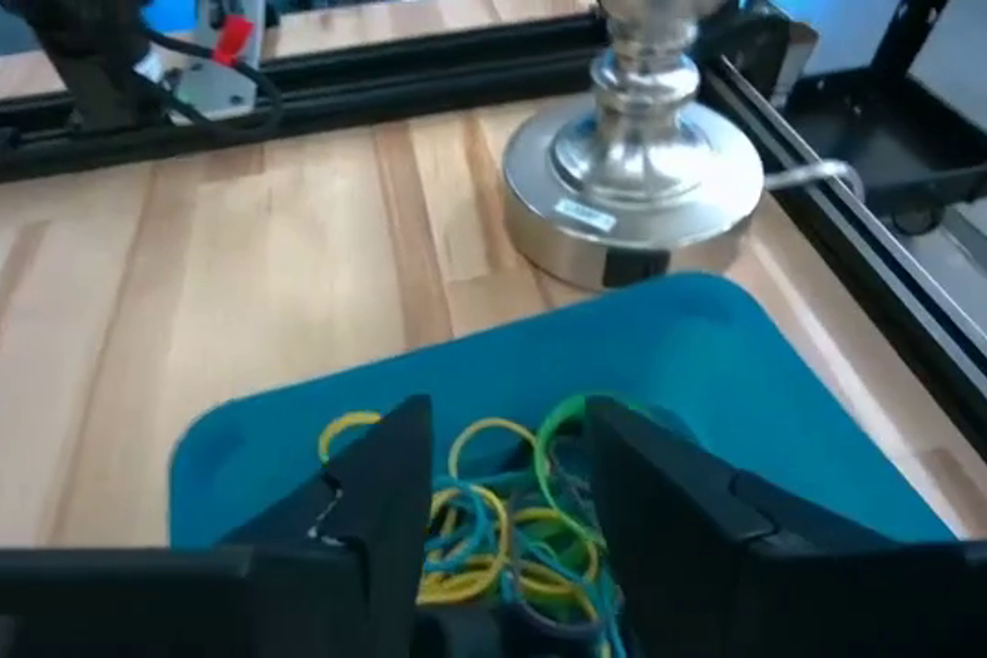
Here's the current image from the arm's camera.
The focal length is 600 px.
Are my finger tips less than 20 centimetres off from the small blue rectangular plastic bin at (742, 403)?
Yes
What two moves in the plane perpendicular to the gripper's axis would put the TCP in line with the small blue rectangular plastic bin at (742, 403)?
Right 8.4 centimetres, down 3.9 centimetres
